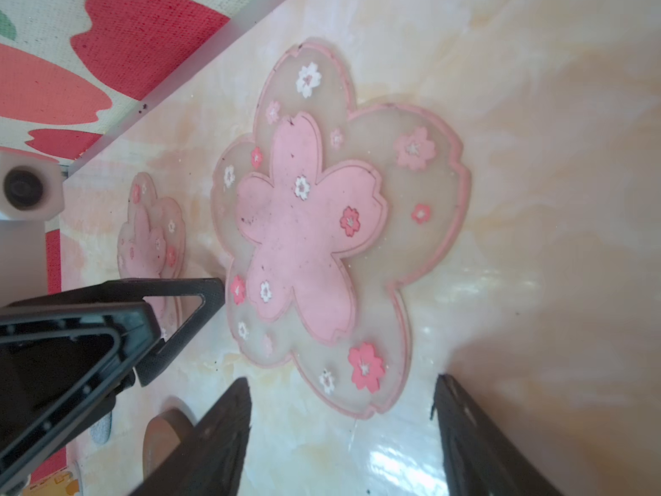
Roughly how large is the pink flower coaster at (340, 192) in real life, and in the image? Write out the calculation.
Real size ~ 14.4 cm
Edges: (259, 365), (407, 105)
Size in the image = sqrt((407 - 259)**2 + (365 - 105)**2) = 299 px
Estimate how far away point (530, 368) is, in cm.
8.2
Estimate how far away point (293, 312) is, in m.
0.142
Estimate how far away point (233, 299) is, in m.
0.176
